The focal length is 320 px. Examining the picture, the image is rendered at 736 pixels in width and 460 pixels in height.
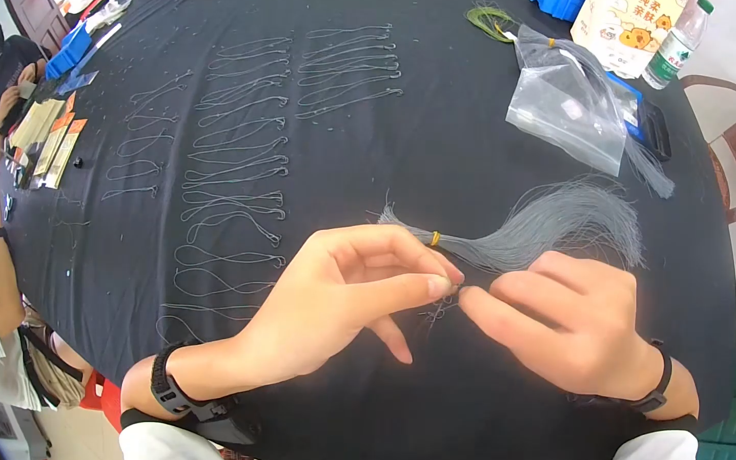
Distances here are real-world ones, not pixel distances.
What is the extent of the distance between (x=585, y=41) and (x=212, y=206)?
0.58 metres

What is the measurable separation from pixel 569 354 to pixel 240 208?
0.31 m

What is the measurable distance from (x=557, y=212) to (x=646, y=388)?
211mm

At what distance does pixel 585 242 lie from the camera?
28.3 cm

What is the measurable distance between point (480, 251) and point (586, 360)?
0.608 ft

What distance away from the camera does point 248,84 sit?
14.57 inches

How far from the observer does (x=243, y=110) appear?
356 mm

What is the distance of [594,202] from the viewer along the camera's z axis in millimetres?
294

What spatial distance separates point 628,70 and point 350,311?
1.885 ft

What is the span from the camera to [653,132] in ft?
1.03

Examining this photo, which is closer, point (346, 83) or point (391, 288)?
point (391, 288)

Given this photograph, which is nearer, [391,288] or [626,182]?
[391,288]

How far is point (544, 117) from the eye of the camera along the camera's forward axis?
11.69 inches

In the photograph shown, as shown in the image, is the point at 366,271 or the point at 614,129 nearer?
the point at 366,271

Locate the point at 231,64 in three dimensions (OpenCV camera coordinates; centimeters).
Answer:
(-21.1, -23.5, 38.7)

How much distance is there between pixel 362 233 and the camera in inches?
6.47

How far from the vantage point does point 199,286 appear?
287 millimetres

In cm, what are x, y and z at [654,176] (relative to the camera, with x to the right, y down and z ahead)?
(38.5, -6.8, 29.1)

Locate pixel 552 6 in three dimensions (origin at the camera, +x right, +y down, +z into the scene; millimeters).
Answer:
(315, -405, 385)

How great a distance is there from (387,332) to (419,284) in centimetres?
4.8

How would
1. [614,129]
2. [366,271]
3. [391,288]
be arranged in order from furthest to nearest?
[614,129]
[366,271]
[391,288]

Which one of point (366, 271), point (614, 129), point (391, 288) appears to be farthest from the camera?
point (614, 129)

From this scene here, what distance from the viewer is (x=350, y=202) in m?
0.31
